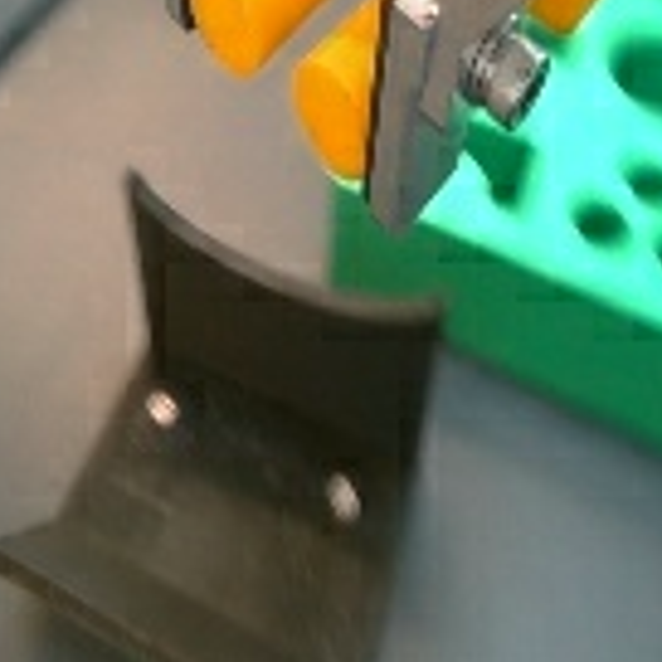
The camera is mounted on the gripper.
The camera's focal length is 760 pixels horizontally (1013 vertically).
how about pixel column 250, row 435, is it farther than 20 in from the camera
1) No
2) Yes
1

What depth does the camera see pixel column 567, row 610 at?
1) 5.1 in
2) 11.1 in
2

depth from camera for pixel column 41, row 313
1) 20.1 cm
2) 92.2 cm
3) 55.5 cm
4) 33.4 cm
4

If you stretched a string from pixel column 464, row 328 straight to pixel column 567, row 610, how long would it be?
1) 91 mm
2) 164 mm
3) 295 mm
1

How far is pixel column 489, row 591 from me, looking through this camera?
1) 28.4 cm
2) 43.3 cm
1

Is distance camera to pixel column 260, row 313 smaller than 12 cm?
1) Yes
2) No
2

